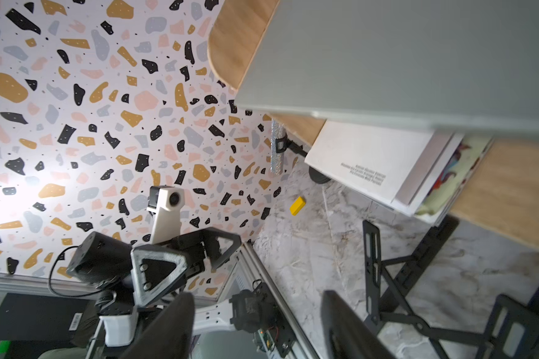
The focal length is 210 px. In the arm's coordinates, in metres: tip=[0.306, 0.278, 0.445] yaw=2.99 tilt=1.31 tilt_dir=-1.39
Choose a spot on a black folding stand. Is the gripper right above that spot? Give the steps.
Black folding stand: at (500, 351)
Where the gripper would land: (466, 343)
Offset right in the picture ≈ 0.030 m
Offset up in the picture ≈ -0.009 m
Picture right, in the arm's axes = (cos(yaw), sin(yaw)) = (cos(2.99), sin(2.99)) = (-0.989, 0.151)
Picture up, in the arm's axes = (-sin(yaw), cos(yaw)) = (-0.151, -0.989)
Move = offset right · picture right + offset up · picture up = 0.030 · (-0.989, 0.151) + (-0.009) · (-0.151, -0.989) = (-0.028, 0.013) m
Target = tip + move = (0.306, 0.278) + (-0.028, 0.013) = (0.278, 0.291) m
Length of the move = √((-0.028)² + 0.013²) = 0.031 m
Lined up (within 0.02 m)? 0.031 ≥ 0.02, so no
